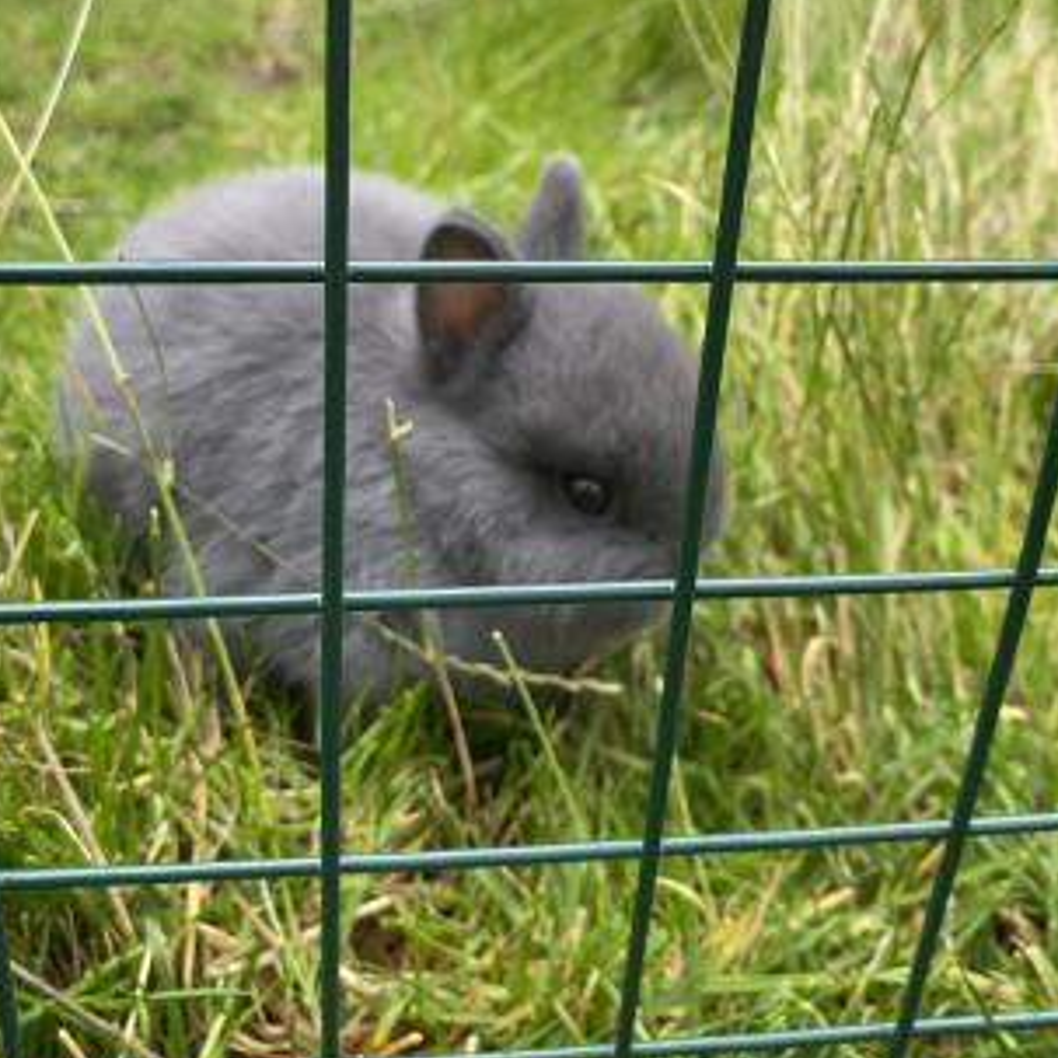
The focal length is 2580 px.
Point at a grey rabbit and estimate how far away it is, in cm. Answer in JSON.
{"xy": [431, 368], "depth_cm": 58.8}
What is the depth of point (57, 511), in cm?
55.5
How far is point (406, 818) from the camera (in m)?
0.53
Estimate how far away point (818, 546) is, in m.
0.60
